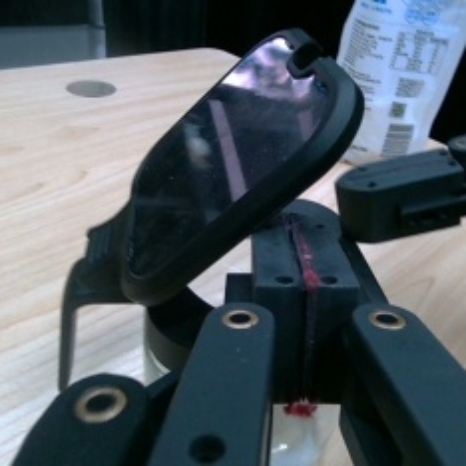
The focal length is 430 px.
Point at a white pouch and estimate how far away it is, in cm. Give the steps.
Pixel: (411, 22)
Opposite edges: (340, 46), (446, 87)
Size in the image = sqrt((446 - 340)^2 + (87 - 46)^2) = 114 px
Real size: about 9.2 cm
Depth = focal length * real size / size in the image = 430 * 9.2 / 114 = 34.7 cm
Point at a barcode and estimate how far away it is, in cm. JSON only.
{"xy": [399, 134], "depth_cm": 36.8}
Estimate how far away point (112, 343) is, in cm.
20.5
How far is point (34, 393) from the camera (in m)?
0.18
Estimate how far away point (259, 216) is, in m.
0.09
